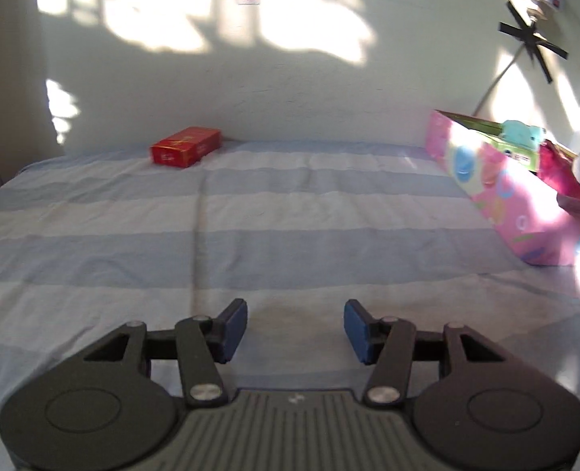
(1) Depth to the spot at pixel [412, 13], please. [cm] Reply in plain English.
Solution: The estimated depth of the spot at pixel [412, 13] from the camera is 33.0cm.
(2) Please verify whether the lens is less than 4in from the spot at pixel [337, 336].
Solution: No.
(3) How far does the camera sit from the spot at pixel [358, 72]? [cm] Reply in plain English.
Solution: The spot at pixel [358, 72] appears at a camera distance of 38.9cm.
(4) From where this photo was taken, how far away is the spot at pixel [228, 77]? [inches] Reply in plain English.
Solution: Measured from the camera, the spot at pixel [228, 77] is 14.9in away.
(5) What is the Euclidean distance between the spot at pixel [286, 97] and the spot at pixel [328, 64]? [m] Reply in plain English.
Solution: Going straight from the spot at pixel [286, 97] to the spot at pixel [328, 64] covers 0.079m.
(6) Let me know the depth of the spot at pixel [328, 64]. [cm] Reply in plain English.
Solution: The camera is separated from the spot at pixel [328, 64] by 37.9cm.
